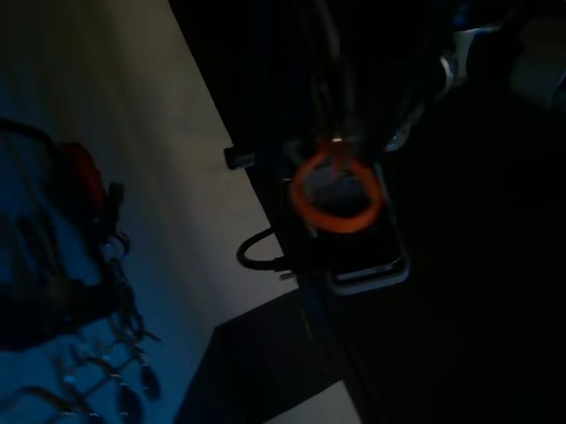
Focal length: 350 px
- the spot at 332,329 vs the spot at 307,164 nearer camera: The spot at 307,164.
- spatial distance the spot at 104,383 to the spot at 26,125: 13.5 centimetres.
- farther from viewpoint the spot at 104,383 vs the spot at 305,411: The spot at 305,411.
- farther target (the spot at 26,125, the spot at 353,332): The spot at 353,332.
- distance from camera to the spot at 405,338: 76.8 centimetres.
